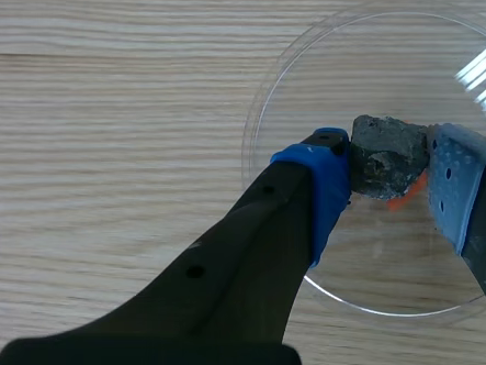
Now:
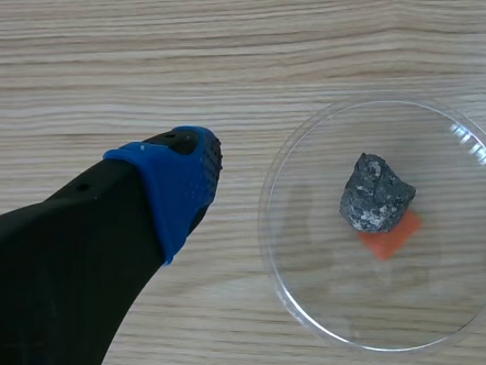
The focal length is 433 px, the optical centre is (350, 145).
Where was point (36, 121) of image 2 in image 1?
out of view
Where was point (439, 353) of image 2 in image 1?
[448, 337]
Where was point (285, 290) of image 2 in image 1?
hidden
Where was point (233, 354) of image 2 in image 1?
hidden
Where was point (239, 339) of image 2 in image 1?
hidden
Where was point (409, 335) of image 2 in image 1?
[414, 315]
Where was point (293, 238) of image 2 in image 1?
hidden
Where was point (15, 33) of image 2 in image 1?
out of view
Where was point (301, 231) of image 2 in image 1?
hidden
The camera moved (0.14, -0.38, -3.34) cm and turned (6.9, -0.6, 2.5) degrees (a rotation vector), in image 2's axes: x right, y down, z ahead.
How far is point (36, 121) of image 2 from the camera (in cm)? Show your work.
Same point in image 1: out of view, so can't triangulate
Depth by eye ≈ 19.1 cm
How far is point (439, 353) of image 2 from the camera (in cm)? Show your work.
Same point in image 1: (448, 337)
Lens distortion: small
Without the rotation = (448, 337) rotated by (-6.9, 0.6, -2.5) degrees = (469, 399)
Parallax in y = 399 - 353 = 46 px
Pixels from centre = 399 - 145 = 254 px
Depth = (focal length * move down - pixels from centre * move ahead) / parallax = (433 * (-0.38) - 254 * (-3.34)) / 46 = (-164.54 - (-848.36)) / 46 = 683.82 / 46 = 14.9 cm
